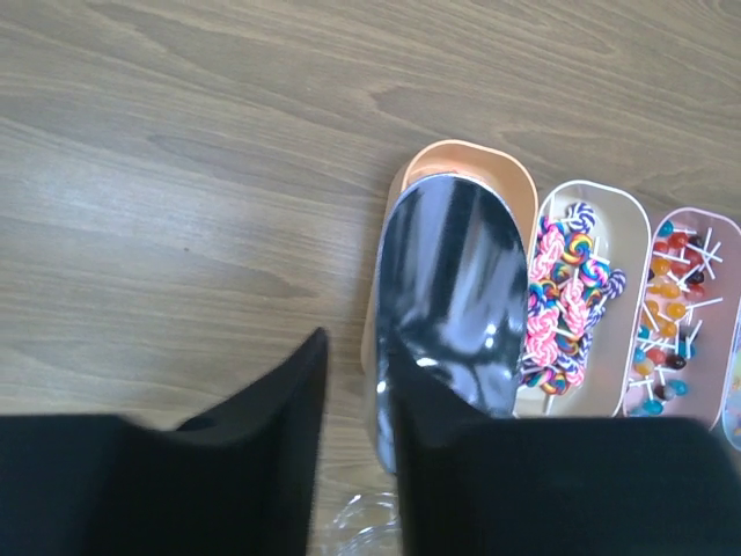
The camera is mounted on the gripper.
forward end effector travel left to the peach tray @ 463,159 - 20.1 cm
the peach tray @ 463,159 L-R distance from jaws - Right: 7.2 cm
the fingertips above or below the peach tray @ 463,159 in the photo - Below
